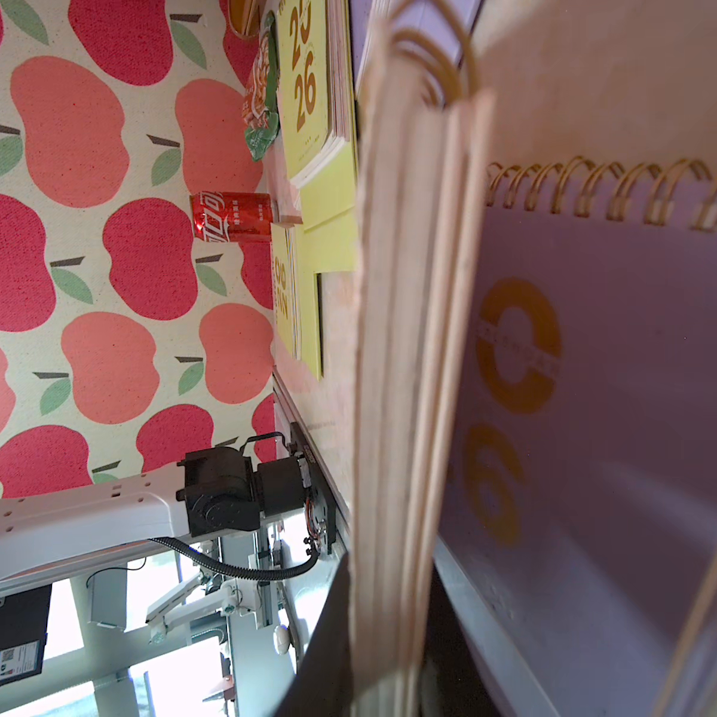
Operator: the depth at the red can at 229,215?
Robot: 56.1 cm
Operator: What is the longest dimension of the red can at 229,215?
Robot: 10.8 cm
